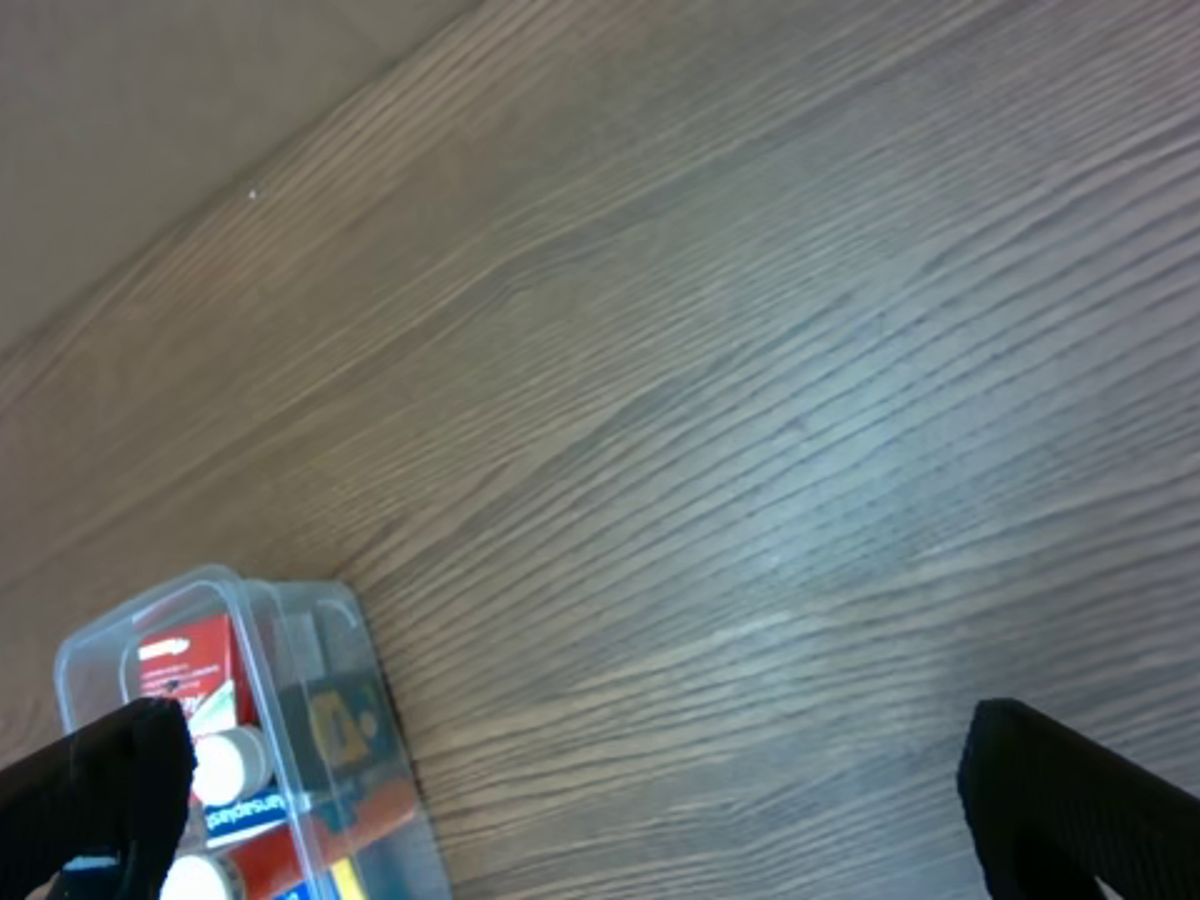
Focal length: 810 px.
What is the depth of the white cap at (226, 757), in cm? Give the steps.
Physical size ≈ 3.2 cm
Opposite edges: (221, 734), (237, 799)
Size in the image = √((237 - 221)² + (799 - 734)²) = 67 px
Distance from the camera = focal length · physical size / size in the image = 810 · 3.2 / 67 = 38.7 cm
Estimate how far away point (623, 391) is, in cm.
41.3
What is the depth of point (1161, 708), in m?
0.312
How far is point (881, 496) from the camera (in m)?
0.360
